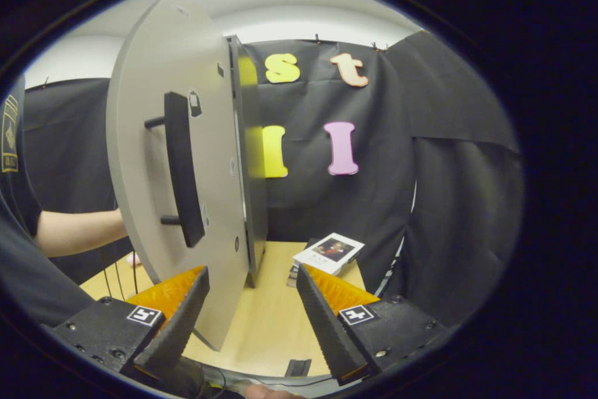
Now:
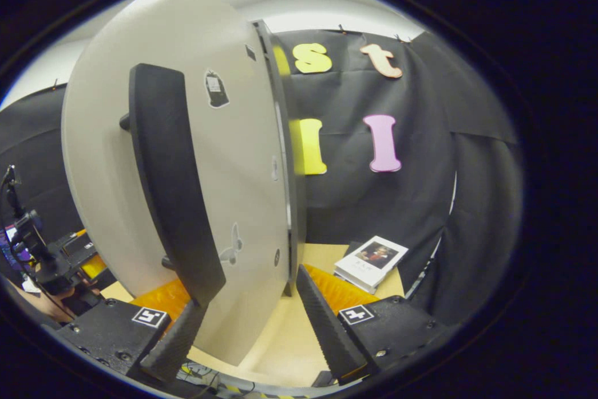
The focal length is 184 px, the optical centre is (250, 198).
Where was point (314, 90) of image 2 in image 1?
[280, 99]
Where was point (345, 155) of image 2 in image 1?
[305, 160]
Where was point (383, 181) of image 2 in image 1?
[341, 183]
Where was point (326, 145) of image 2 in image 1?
[288, 151]
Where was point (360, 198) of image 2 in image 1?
[318, 198]
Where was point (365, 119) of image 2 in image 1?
[325, 126]
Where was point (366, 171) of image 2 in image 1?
[324, 174]
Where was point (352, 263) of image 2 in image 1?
[309, 256]
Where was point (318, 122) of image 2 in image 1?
[281, 129]
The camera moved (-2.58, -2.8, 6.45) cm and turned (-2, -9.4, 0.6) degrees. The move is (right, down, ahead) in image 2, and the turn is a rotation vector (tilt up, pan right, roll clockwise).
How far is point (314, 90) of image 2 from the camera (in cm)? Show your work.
Same point in image 1: (280, 99)
Lens distortion: too large to triangulate
Depth by eye ≈ 65.4 cm
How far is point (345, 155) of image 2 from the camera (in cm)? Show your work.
Same point in image 1: (305, 160)
Lens distortion: too large to triangulate
Depth by eye ≈ 69.0 cm
